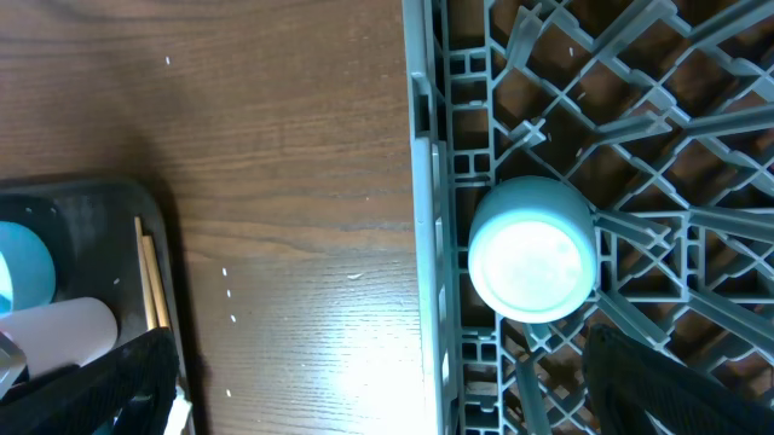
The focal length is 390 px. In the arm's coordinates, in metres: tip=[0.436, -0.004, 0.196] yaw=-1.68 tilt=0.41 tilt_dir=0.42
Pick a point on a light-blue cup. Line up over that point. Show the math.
Light-blue cup: at (28, 273)
Where the gripper would land: (429, 270)
Error right in the picture ≈ -0.361 m
Error up in the picture ≈ -0.037 m
Picture right, in the arm's axes = (cos(yaw), sin(yaw)) = (cos(-1.68), sin(-1.68)) = (-0.109, -0.994)
Picture up, in the arm's axes = (-sin(yaw), cos(yaw)) = (0.994, -0.109)
Move = error right × picture right + error up × picture up = -0.361 × (-0.109, -0.994) + (-0.037) × (0.994, -0.109) = (0.003, 0.363) m
Target = tip + move = (0.436, -0.004) + (0.003, 0.363) = (0.439, 0.359) m
Distance to move = √(0.003² + 0.363²) = 0.363 m
Lined up to begin with (within 0.02 m)? 0.363 ≥ 0.02, so no
